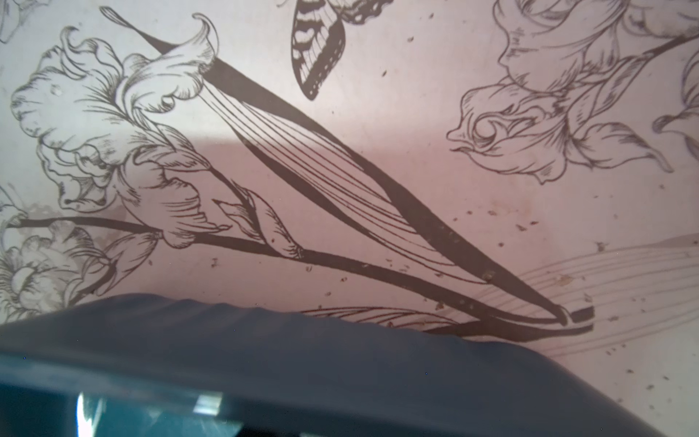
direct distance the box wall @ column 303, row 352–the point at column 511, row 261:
3.5 inches
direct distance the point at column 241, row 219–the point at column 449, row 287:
3.7 inches
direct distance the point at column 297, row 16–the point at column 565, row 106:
4.6 inches
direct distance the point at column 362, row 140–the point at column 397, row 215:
1.3 inches
